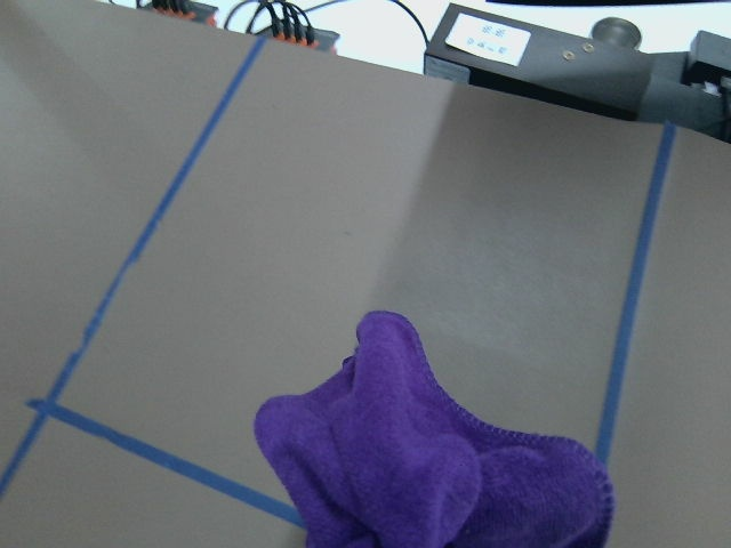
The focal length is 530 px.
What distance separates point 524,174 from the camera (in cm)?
45.2

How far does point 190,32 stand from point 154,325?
0.317 meters

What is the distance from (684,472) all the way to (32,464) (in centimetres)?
46.3

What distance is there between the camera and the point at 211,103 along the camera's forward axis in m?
0.509

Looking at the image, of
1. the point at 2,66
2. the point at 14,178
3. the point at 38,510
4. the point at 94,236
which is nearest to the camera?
the point at 38,510

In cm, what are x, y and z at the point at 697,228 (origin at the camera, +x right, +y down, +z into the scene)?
(26.4, -3.5, 42.1)

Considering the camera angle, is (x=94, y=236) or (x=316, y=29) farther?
(x=316, y=29)

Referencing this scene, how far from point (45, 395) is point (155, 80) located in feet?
1.026

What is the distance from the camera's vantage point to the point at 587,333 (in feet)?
1.297

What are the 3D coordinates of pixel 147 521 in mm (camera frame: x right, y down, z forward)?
(-153, 174, 368)

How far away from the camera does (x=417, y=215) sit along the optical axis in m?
0.445

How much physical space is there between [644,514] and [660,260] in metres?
0.187

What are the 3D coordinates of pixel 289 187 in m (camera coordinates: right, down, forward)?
(-0.068, -0.075, 0.466)

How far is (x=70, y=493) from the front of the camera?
1.243ft

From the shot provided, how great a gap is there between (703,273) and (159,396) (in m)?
0.428

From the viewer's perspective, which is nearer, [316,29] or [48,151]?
[48,151]

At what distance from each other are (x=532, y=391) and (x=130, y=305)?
0.323 metres

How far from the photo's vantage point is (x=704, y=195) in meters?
0.432

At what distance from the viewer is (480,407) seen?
38.2cm

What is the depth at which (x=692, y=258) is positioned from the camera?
412mm

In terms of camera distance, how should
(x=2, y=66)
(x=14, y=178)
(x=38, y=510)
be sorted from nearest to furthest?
(x=38, y=510)
(x=14, y=178)
(x=2, y=66)

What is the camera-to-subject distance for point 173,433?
39.0cm
